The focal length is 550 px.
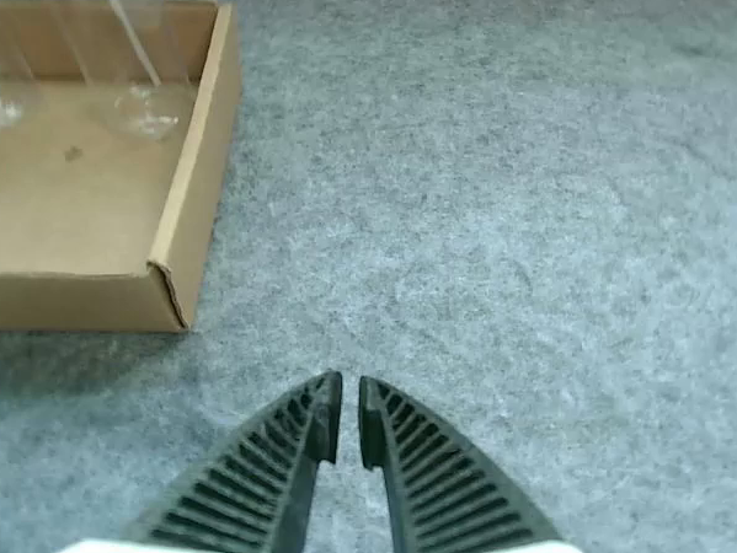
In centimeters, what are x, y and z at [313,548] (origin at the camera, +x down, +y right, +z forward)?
(8.0, -1.6, 16.2)

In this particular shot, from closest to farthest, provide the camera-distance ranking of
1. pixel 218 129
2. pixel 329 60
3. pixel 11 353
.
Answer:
pixel 11 353
pixel 218 129
pixel 329 60

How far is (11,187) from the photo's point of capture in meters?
0.24

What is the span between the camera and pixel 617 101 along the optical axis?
0.28m

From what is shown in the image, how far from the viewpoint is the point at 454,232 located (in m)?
0.23

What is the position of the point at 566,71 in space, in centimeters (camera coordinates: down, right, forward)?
(-11.0, 10.6, 29.7)

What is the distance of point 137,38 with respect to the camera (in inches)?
10.17

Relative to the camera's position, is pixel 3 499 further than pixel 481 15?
No

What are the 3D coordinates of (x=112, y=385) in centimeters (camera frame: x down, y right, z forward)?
(3.7, -8.6, 19.0)

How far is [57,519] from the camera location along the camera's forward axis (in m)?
0.17

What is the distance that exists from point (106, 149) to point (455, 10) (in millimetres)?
209

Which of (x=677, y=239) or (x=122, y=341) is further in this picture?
(x=677, y=239)

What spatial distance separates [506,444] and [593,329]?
0.06 meters

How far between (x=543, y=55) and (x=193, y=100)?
186mm

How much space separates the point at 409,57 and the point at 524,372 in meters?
0.19

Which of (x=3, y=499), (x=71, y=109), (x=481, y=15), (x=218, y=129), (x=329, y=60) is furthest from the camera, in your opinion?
(x=481, y=15)

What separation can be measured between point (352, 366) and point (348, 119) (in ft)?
0.43

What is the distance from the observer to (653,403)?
0.626ft

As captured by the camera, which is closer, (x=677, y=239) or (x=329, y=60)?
(x=677, y=239)

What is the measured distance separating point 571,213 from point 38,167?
0.752 feet

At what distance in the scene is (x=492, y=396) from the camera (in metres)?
0.19

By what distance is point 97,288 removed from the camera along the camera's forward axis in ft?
0.57

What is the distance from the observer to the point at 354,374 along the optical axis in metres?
0.19
